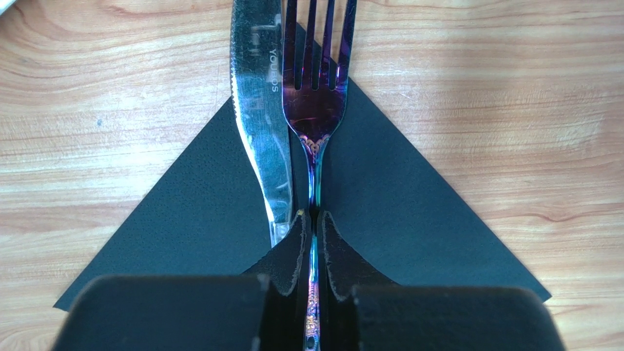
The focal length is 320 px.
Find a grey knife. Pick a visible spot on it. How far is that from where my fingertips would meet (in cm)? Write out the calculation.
Where the fingertips would meet: pixel (314, 219), depth ≈ 14.9 cm
Grey knife: pixel (250, 100), depth ≈ 13.0 cm
Forward = object depth - fingertip depth = 13.0 - 14.9 = -1.9 cm
Right of the fingertips ≈ -2.6 cm
Down from the fingertips ≈ -5.1 cm
Total distance = √(forward² + right² + down²) = √((-1.9)² + (-2.6)² + (-5.1)²) = 6.0 cm
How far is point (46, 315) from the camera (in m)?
0.183
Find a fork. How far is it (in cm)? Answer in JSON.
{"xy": [315, 104], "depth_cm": 13.0}
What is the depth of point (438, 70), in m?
0.131
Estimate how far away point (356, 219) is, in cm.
15.8
